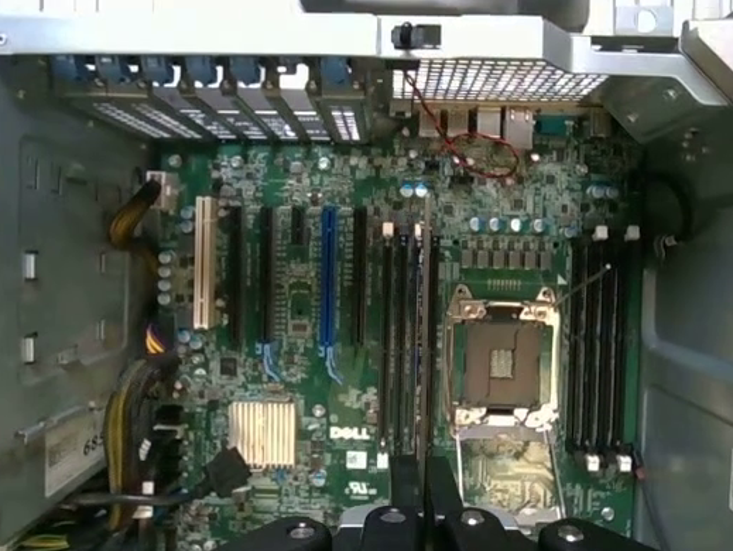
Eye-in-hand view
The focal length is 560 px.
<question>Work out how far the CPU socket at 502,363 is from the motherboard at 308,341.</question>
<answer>130mm or so.</answer>
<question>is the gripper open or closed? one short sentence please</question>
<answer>it's mostly closed, with its fingertips close together.</answer>
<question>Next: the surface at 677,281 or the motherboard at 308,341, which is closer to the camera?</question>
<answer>the surface at 677,281</answer>
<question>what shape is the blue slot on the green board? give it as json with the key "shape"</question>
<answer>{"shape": "long thin rectangle"}</answer>
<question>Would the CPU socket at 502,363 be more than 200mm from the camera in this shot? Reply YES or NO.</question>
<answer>YES</answer>
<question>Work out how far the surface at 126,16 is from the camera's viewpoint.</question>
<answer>The surface at 126,16 sits about 220mm away.</answer>
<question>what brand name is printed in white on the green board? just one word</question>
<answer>dell</answer>
